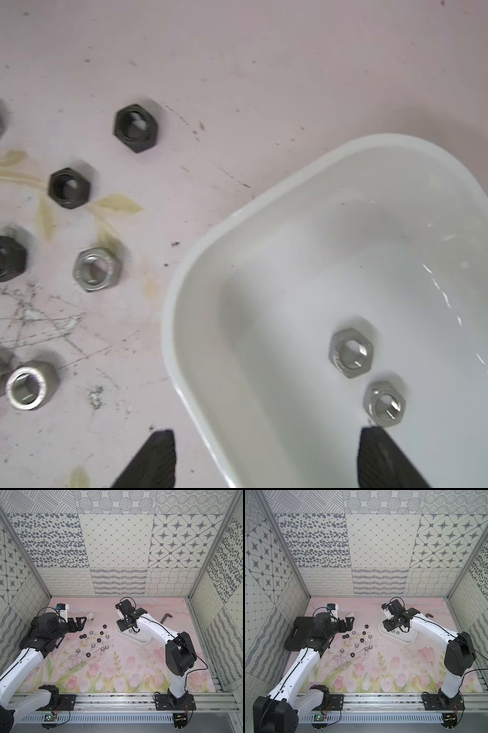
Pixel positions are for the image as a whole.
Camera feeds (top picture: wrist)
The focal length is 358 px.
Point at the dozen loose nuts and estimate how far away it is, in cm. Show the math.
Location: (95, 268)
Endpoints: (73, 276), (119, 261)
Span in pixels = sqrt((119 - 73)^2 + (276 - 261)^2) = 48 px
Actual span ≈ 2.9 cm
Depth = focal length * actual span / span in pixels = 358 * 2.9 / 48 = 21.6 cm
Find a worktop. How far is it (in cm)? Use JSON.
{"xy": [310, 43], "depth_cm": 24.0}
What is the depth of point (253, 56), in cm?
24.0
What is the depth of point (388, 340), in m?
0.223
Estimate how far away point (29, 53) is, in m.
0.239
